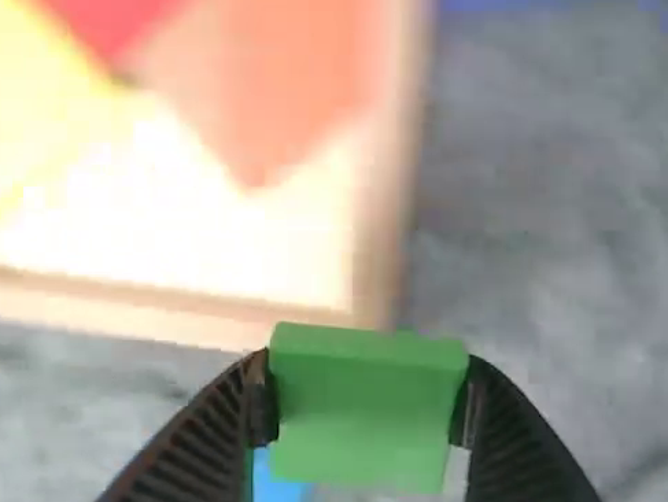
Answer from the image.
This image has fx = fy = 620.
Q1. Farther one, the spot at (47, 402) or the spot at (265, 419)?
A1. Between the spot at (47, 402) and the spot at (265, 419), the greater distance from the camera belongs to the spot at (47, 402).

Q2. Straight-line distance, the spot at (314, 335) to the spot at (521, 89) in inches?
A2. The spot at (521, 89) lies at a distance from the spot at (314, 335) of about 2.8 inches.

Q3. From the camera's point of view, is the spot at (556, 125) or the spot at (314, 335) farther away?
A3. Of the two, the spot at (314, 335) and the spot at (556, 125), the farther is the spot at (556, 125).

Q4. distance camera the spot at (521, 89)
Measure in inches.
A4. From where the picture was taken, the spot at (521, 89) is about 5.5 inches away.

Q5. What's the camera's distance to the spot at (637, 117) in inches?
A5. From the viewpoint of this photo, the spot at (637, 117) is 5.5 inches away.

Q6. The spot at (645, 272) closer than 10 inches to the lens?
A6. yes

